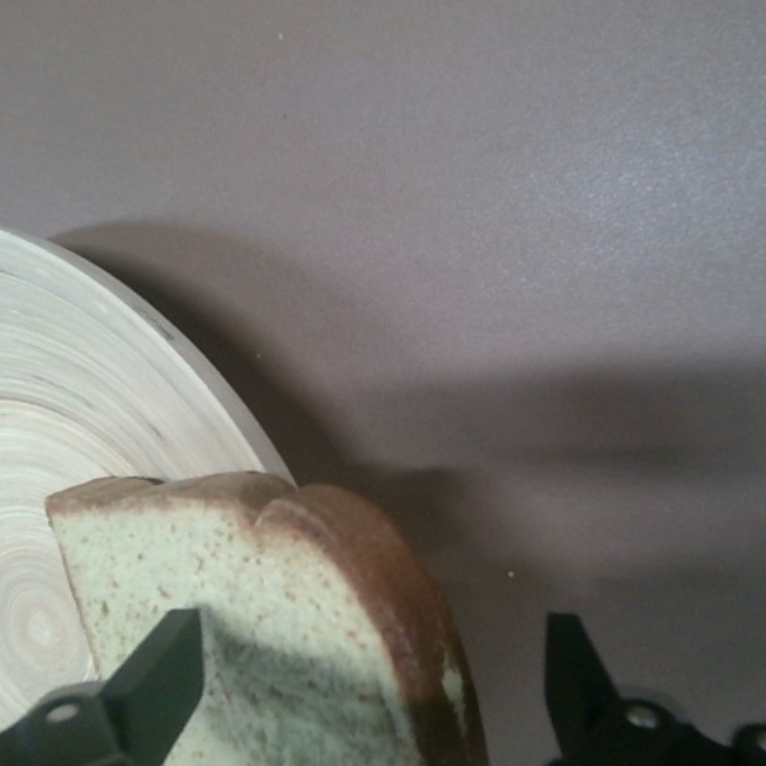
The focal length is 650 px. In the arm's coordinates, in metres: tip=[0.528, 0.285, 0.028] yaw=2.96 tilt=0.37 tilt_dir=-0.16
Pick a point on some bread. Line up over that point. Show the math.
Bread: at (339, 693)
Spot straight below the gripper: (380, 635)
Error right in the picture ≈ 0.006 m, ignoring height (the point only appears left of the landing spot because of the viewpoint)
Error up in the picture ≈ 0.005 m, ignoring height (the point only appears below the landing spot because of the viewpoint)
Picture right, in the arm's axes = (cos(yaw), sin(yaw)) = (cos(2.96), sin(2.96)) = (-0.984, 0.181)
Picture up, in the arm's axes = (-sin(yaw), cos(yaw)) = (-0.181, -0.984)
Move = error right × picture right + error up × picture up = 0.006 × (-0.984, 0.181) + 0.005 × (-0.181, -0.984) = (-0.007, -0.004) m
New position = tip + move = (0.528, 0.285) + (-0.007, -0.004) = (0.521, 0.281) m
Length of the move = √((-0.007)² + (-0.004)²) = 0.008 m
Lined up before moving (within 0.02 m)? 0.008 < 0.02, so yes
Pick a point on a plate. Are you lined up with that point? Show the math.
Plate: at (40, 381)
Spot straight below the gripper: (380, 635)
Error right in the picture ≈ -0.127 m
Error up in the picture ≈ 0.061 m
Picture right, in the arm's axes = (cos(yaw), sin(yaw)) = (cos(2.96), sin(2.96)) = (-0.984, 0.181)
Picture up, in the arm's axes = (-sin(yaw), cos(yaw)) = (-0.181, -0.984)
Move = error right × picture right + error up × picture up = -0.127 × (-0.984, 0.181) + 0.061 × (-0.181, -0.984) = (0.114, -0.083) m
New position = tip + move = (0.528, 0.285) + (0.114, -0.083) = (0.642, 0.202) m
Length of the move = √(0.114² + (-0.083)²) = 0.141 m
Lined up (within 0.02 m)? 0.141 ≥ 0.02, so no
